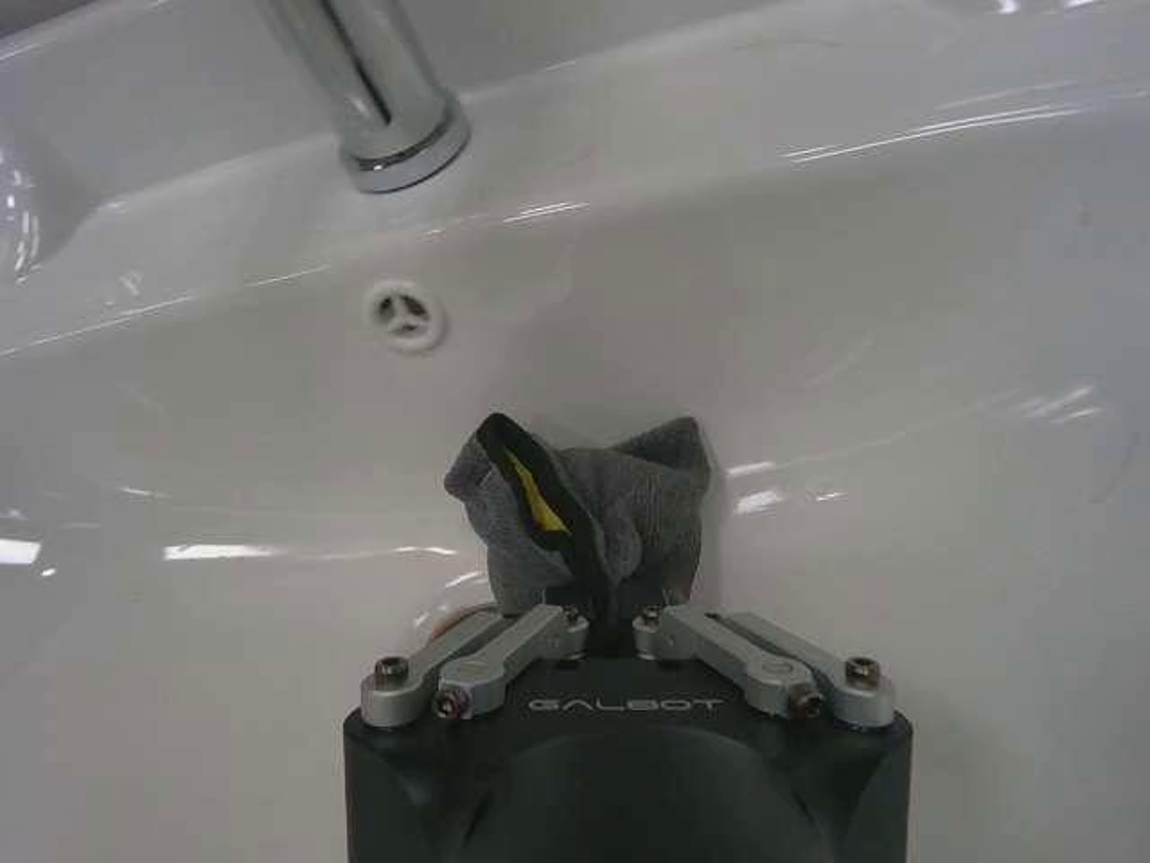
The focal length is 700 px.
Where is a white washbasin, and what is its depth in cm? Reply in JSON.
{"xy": [840, 232], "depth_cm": 20.2}
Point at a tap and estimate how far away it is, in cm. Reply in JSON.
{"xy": [401, 124], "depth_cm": 24.3}
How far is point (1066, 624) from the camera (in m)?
0.201
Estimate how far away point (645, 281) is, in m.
0.222
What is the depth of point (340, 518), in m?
0.300
